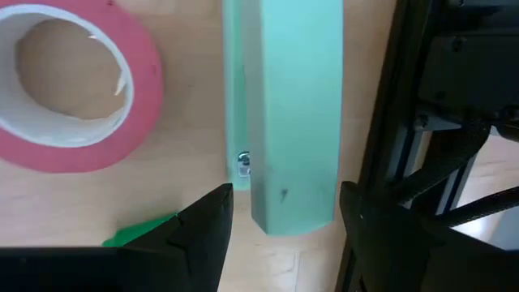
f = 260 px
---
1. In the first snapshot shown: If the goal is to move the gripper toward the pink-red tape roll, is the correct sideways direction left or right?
left
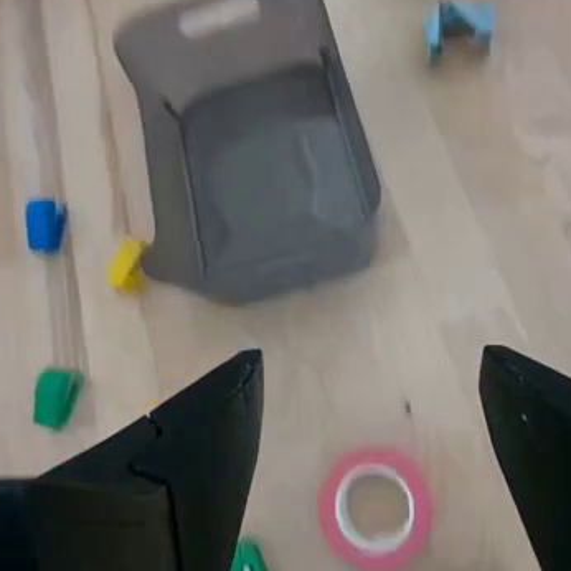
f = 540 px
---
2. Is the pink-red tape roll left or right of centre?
right
